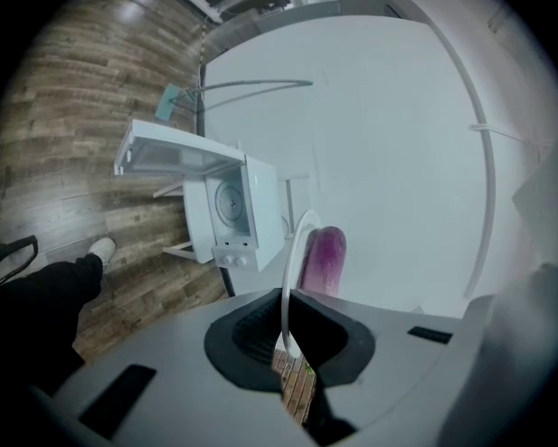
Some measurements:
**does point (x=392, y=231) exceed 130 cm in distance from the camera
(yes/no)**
No

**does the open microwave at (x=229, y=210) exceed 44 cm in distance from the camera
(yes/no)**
Yes

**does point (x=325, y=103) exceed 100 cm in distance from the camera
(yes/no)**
No

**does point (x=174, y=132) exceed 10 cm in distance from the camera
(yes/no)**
Yes

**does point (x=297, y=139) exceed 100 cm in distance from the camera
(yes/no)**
No

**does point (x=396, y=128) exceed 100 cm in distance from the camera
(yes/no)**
No

